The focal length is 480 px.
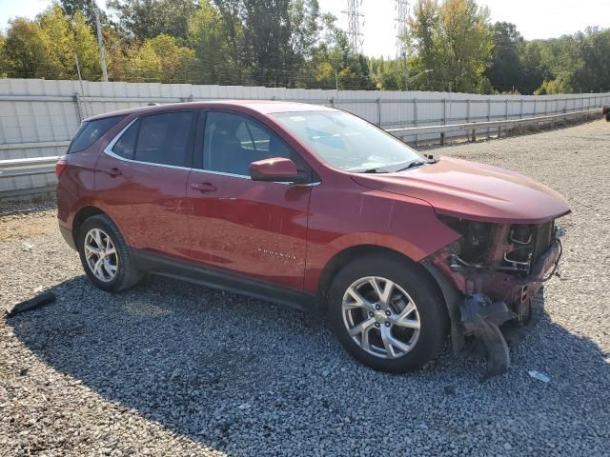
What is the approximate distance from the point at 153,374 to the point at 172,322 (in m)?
0.85

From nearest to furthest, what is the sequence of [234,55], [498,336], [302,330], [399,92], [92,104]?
[498,336], [302,330], [92,104], [399,92], [234,55]

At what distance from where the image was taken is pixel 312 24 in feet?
188

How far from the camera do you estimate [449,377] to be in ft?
10.6

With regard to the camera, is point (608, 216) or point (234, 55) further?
point (234, 55)

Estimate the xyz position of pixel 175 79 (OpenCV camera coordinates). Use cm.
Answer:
(-1408, -1627, 5234)

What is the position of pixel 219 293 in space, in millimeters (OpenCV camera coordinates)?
(-848, 649, 4770)

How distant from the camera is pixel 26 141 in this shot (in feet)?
35.0

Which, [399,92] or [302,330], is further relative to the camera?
[399,92]

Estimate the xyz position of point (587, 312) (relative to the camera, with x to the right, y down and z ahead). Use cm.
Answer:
(241, 72, 409)

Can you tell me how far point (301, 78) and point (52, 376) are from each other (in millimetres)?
57113

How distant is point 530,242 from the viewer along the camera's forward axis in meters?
3.18

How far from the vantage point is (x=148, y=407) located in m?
2.99

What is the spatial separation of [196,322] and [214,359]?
69 cm

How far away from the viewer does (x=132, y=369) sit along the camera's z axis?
3447mm

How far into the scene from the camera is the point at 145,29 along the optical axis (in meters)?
71.5

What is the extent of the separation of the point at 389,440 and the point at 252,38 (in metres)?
57.1

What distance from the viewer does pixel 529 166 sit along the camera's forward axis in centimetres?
1284

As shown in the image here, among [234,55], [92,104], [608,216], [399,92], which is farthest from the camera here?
[234,55]

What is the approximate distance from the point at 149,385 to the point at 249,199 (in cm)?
148

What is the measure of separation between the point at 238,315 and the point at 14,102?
9.16 meters

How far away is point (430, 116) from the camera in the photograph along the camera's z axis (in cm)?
2577

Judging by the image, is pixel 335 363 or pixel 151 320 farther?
pixel 151 320
